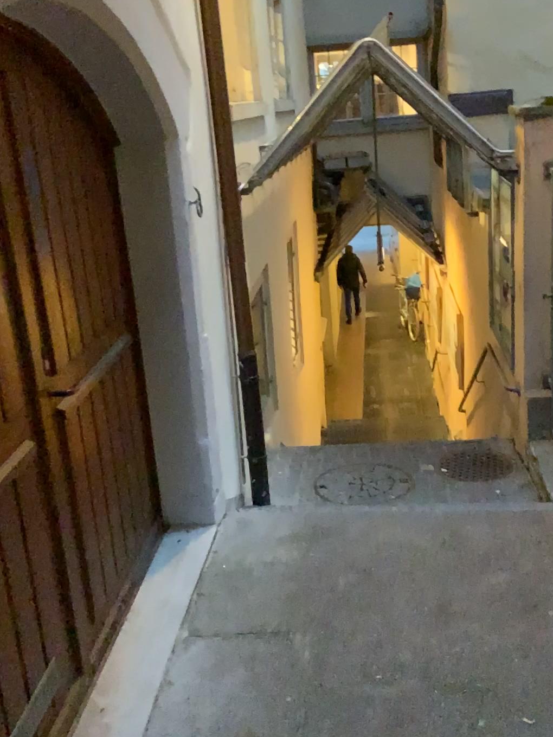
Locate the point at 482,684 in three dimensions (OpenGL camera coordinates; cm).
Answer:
(67, -103, -281)

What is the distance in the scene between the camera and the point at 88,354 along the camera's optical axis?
3.09 meters

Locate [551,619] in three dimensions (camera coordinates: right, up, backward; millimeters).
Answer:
(1006, -914, -3141)

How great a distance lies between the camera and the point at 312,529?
13.3 feet

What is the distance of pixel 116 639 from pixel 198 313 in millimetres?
1484

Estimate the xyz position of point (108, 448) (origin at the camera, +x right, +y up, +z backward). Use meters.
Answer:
(-0.64, -0.30, -3.32)

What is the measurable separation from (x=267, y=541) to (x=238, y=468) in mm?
481

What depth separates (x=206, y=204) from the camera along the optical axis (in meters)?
4.20

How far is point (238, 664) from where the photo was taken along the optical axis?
9.88 ft

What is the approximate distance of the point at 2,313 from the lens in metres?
2.36

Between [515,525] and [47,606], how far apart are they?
2.20 metres

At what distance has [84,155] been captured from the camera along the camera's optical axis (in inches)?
126

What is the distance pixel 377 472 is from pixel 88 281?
2.19 meters

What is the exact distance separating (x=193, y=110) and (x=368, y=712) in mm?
2750

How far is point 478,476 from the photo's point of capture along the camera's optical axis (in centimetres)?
455

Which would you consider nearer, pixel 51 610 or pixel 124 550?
pixel 51 610

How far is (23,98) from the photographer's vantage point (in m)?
2.60

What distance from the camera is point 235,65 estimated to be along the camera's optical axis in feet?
15.4

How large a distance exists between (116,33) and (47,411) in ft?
4.03
